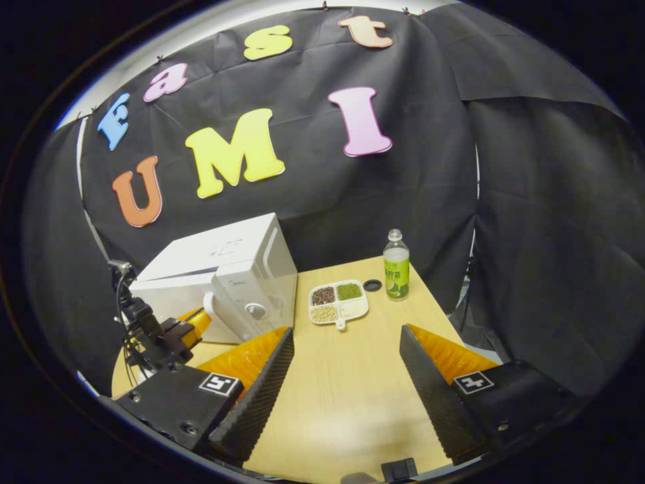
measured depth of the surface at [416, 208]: 29.6 in
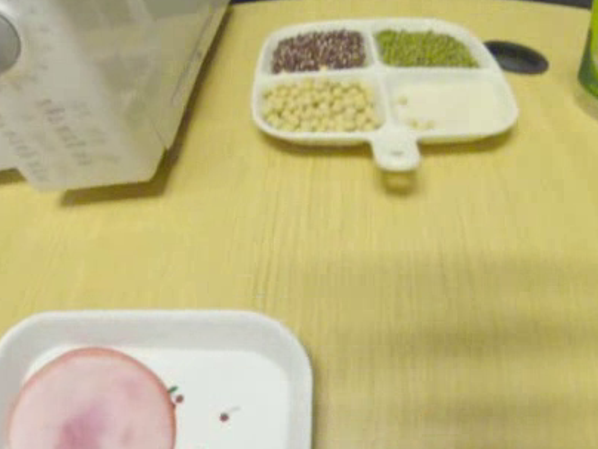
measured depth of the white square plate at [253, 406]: 6.5 in
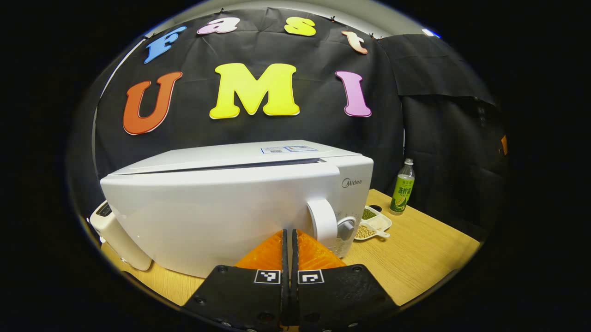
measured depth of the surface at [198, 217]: 4.3 in
